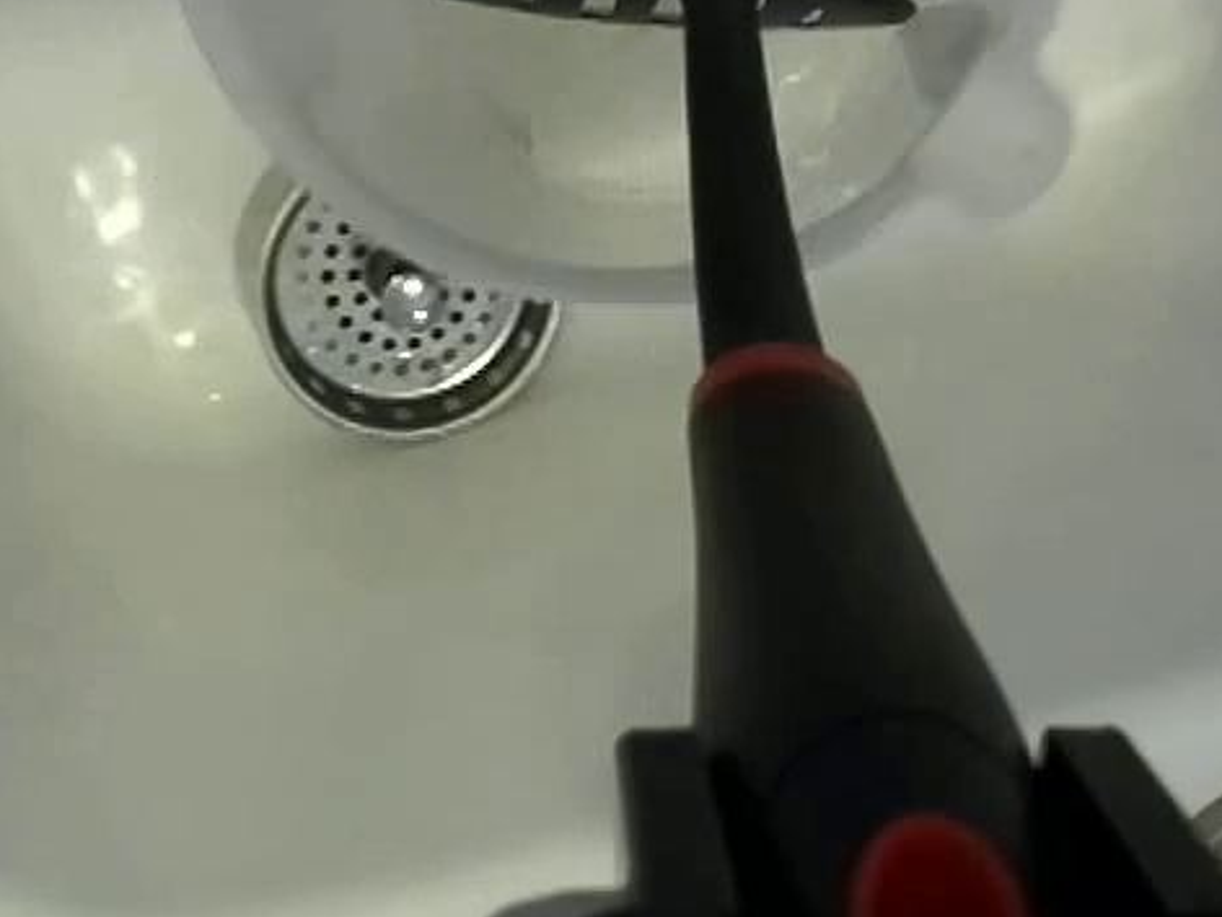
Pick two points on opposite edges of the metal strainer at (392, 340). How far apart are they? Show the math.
Real size ≈ 7.9 cm
Endpoints: (249, 274), (517, 398)
Size in pixels = sqrt((517 - 249)^2 + (398 - 274)^2) = 295 px
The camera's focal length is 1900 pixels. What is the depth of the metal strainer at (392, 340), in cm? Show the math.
Distance from the camera = focal length * real size / size in pixels = 1900 * 7.9 / 295 = 50.9 cm
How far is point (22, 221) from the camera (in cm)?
49.3
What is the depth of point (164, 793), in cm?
43.0
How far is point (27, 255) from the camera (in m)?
0.498
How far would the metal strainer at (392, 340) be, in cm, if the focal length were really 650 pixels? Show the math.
Distance from the camera = focal length * real size / size in pixels = 650 * 7.9 / 295 = 17.4 cm
